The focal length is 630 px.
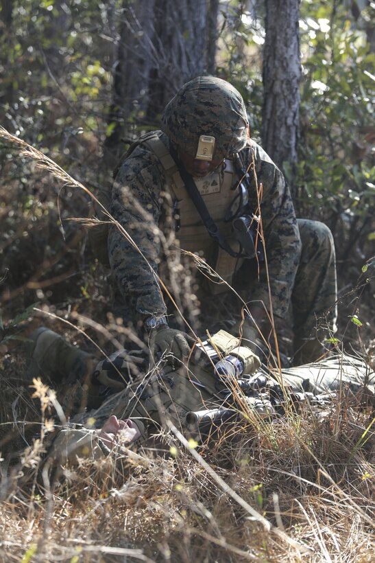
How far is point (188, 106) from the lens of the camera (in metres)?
3.16

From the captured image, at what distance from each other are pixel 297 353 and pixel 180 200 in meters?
1.21

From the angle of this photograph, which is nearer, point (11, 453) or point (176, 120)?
point (11, 453)

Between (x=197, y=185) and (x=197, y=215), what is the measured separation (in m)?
0.20

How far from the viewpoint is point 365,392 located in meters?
2.91

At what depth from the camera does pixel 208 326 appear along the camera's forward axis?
3.99m

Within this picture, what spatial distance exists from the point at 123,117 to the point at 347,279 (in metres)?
2.20

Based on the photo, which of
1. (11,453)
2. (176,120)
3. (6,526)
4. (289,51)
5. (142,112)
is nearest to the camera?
(6,526)

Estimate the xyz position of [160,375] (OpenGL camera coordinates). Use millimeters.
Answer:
(-113, -395, -2643)

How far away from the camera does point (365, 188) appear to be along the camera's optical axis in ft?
15.0

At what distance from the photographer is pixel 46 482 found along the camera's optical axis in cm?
186

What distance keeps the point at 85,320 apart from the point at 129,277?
3.45 ft

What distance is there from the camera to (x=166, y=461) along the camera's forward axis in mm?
2383

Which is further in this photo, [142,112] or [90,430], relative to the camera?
[142,112]

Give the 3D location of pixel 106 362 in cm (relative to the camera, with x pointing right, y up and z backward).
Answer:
(-37, -38, -289)

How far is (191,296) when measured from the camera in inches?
102

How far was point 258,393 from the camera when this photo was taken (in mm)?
2836

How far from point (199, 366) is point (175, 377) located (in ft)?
0.39

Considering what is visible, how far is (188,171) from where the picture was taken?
11.1ft

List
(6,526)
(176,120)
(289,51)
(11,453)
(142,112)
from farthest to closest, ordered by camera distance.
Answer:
(142,112) → (289,51) → (176,120) → (11,453) → (6,526)

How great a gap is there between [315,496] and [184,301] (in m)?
1.62

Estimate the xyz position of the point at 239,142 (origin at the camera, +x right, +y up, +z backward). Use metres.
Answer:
(0.27, 0.71, -3.22)

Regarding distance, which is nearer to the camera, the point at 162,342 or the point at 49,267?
the point at 162,342
